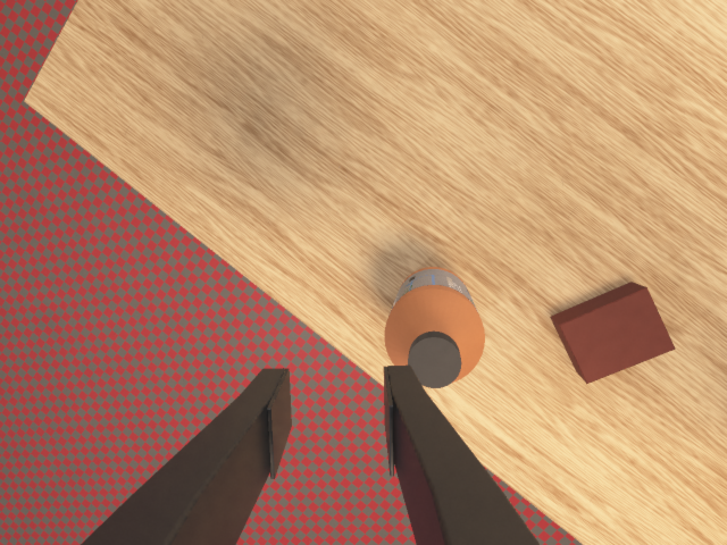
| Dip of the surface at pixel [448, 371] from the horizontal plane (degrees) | 0° |
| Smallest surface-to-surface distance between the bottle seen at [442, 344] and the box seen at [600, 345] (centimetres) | 6.9 cm |
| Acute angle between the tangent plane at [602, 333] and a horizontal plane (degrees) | 0° |
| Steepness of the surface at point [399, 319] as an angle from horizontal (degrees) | 58° |
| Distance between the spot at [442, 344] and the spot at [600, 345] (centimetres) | 19.3 cm |
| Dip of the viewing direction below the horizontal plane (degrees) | 78° |
